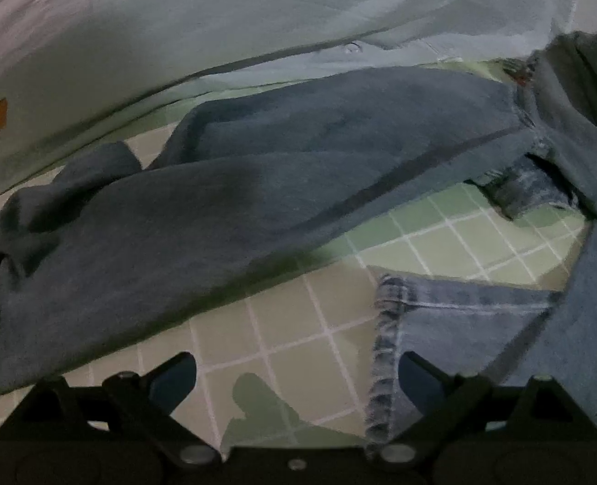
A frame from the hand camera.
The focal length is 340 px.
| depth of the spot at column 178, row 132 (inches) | 11.1 |
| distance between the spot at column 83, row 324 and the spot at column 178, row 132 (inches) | 7.2 |
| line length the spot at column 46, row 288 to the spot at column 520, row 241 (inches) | 13.7 |
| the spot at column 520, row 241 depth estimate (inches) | 8.0 |
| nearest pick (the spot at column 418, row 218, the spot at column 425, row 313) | spot at column 425, row 313 |
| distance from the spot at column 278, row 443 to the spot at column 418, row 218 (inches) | 6.5 |
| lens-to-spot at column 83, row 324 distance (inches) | 7.3 |
